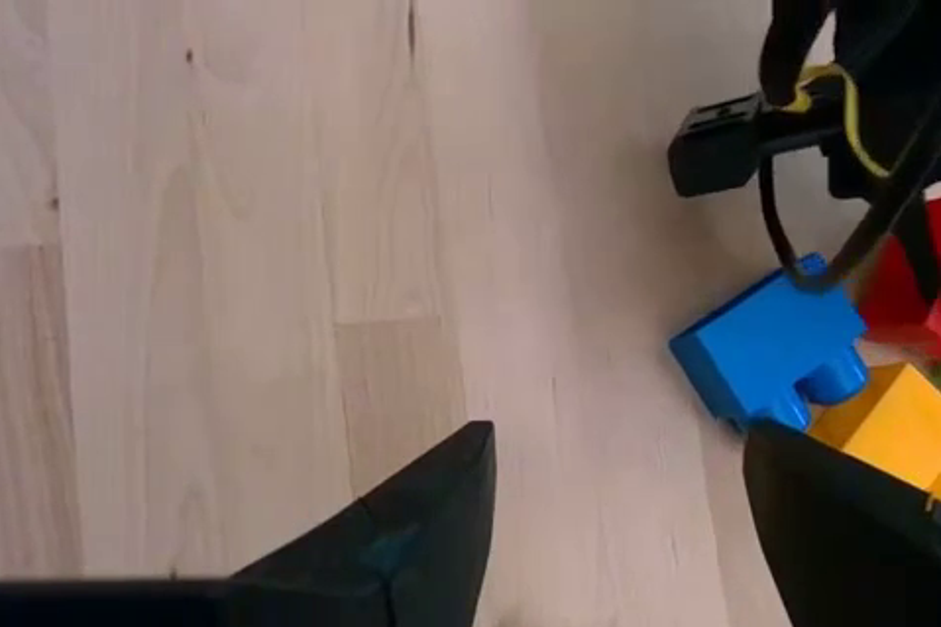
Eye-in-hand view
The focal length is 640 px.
- Judging by the image, how wide do you think the blue block at (767, 356) is? Reply in plain English.
- Somewhere near 2.7 inches.
